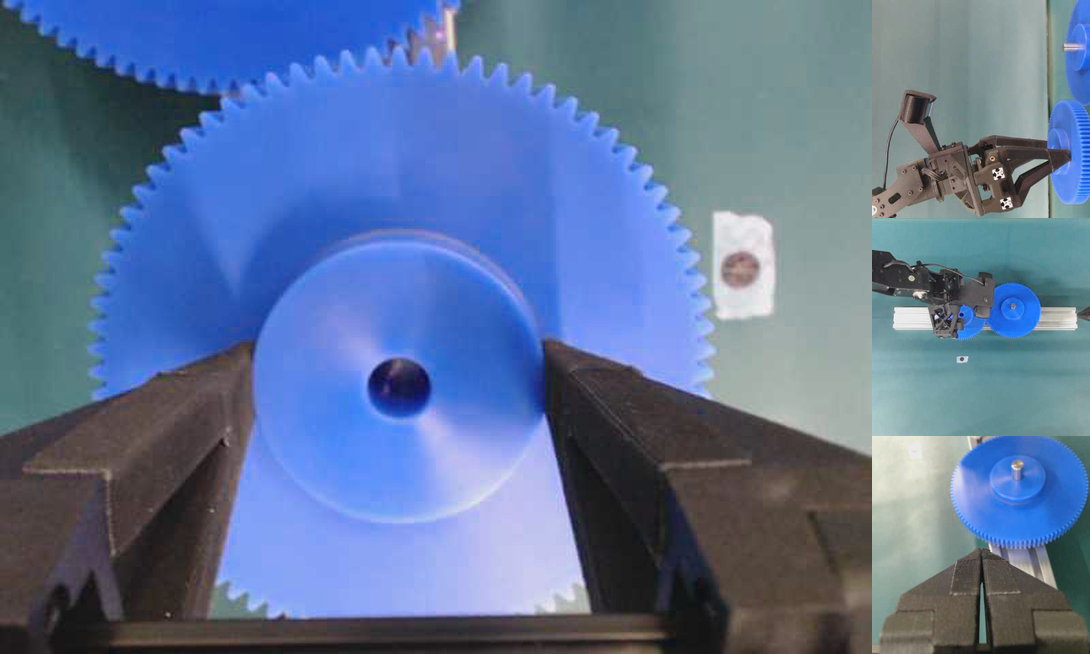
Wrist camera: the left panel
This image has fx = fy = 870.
**Question:** How broad is the raised round hub at [399, 390] (metres)?
**Answer:** approx. 0.048 meters

**Question:** Give me the range from the camera to the raised round hub at [399, 390]. [metres]
**Answer:** approx. 0.151 meters

